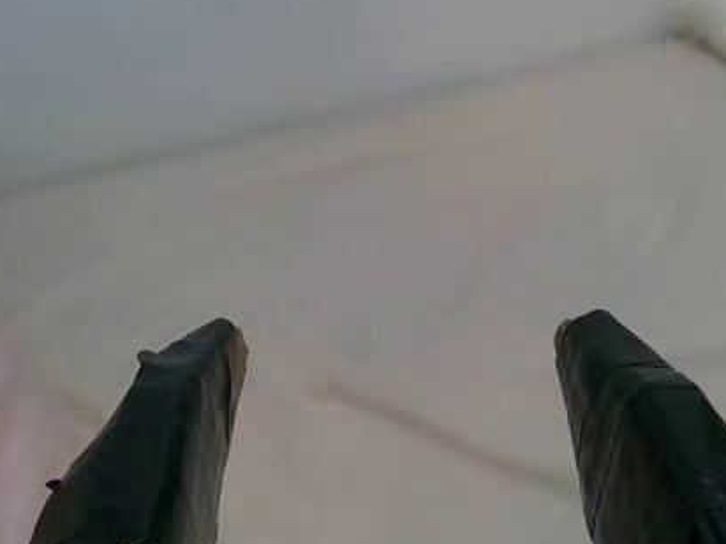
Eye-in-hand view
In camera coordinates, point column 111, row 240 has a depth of 80.2 centimeters.
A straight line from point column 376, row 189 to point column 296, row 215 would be 9.4 centimeters long.
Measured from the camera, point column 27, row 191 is 91.5 centimeters away.
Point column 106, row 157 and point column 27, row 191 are 11.3 centimeters apart.
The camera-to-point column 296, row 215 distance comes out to 79.2 centimeters.
